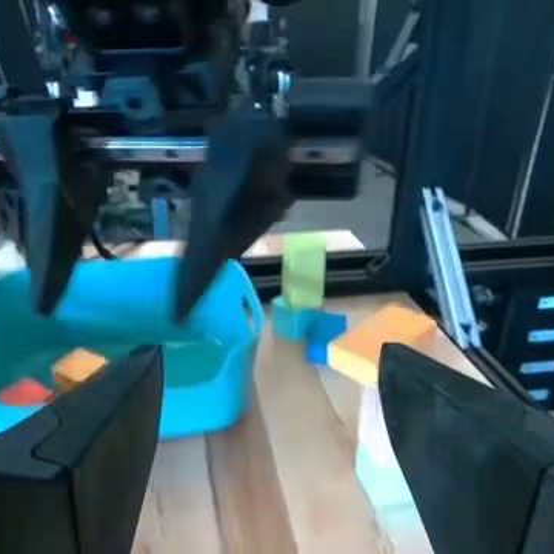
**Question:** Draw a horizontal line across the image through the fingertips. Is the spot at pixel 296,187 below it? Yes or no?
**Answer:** no

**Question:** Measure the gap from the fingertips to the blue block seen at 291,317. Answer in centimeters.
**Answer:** approximately 34.1 centimeters

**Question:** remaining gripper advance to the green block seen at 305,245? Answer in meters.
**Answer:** approximately 0.310 meters

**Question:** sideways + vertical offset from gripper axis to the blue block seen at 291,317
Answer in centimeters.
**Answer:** right 4.3 centimeters, then down 12.8 centimeters

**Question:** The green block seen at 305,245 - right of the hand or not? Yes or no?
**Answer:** yes

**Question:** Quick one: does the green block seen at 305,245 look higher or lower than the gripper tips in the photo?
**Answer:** higher

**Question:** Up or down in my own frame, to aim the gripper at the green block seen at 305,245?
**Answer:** down

